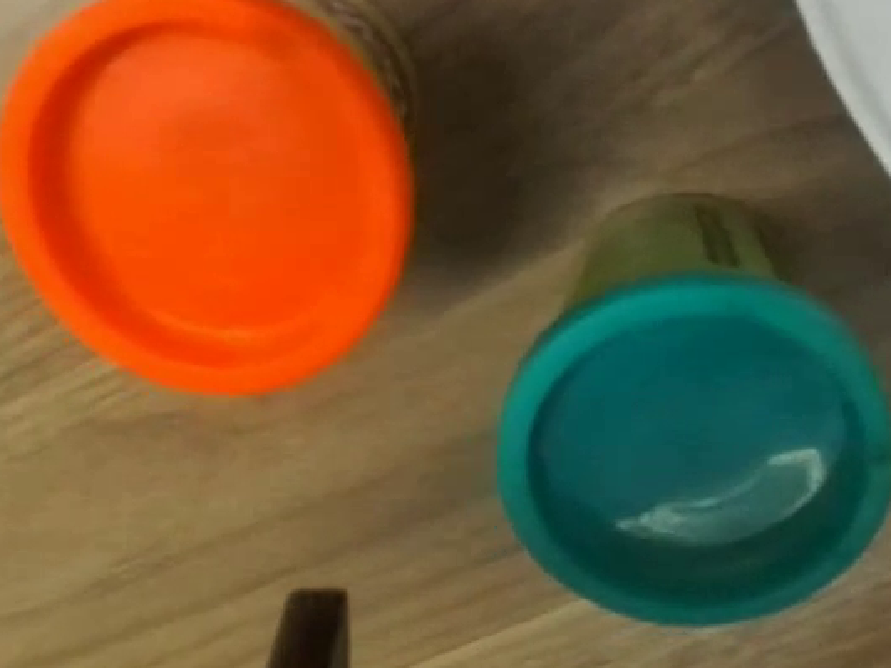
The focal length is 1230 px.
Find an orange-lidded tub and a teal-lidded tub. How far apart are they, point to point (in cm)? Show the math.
Orange-lidded tub: pixel (210, 183), depth: about 15.1 cm
Teal-lidded tub: pixel (695, 444), depth: about 16.0 cm
Difference in the image plane: about 6.9 cm
Depth difference = 16.0 - 15.1 = 0.9 cm
Distance = sqrt(difference in the image plane^2 + depth difference^2) = sqrt(6.9^2 + 0.9^2) = 7.0 cm
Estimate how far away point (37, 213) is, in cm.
15.2
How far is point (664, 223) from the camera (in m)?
0.181
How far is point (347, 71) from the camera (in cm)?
14.0
